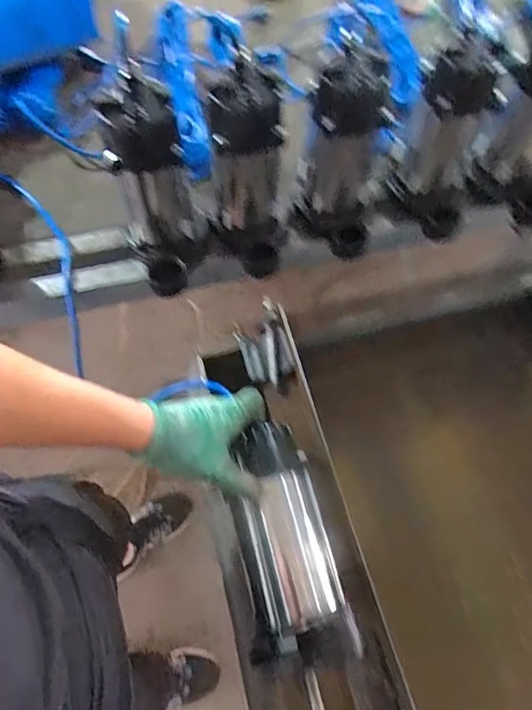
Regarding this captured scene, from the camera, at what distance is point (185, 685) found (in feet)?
3.787

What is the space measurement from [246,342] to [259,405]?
151mm

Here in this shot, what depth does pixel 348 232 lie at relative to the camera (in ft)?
2.423

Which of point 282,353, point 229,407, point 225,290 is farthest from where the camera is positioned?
point 225,290

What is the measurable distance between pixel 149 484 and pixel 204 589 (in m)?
0.319

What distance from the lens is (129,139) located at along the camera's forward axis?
1.746ft

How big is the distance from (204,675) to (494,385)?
967 millimetres

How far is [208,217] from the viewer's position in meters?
0.740

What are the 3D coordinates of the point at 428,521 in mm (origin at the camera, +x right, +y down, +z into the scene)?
(285, 292, 849)

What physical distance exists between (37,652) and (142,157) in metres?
0.484

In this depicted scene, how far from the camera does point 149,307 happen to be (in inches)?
51.01

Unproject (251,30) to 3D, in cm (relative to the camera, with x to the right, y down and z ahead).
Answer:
(-3.0, -65.1, 96.6)

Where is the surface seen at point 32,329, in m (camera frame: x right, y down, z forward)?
(-0.350, -0.038, 0.720)

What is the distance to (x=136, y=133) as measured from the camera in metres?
0.531

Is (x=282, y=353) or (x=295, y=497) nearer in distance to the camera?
(x=295, y=497)

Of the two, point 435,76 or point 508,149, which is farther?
point 508,149

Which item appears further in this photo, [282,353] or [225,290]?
[225,290]

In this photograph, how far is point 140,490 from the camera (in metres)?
1.361

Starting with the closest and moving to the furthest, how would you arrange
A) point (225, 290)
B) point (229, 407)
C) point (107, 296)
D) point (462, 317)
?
point (229, 407), point (107, 296), point (462, 317), point (225, 290)

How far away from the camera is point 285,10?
3.366 feet

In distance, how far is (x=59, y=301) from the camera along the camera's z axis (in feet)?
2.336

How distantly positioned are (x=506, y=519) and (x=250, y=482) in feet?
1.788

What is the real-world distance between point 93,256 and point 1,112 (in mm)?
314
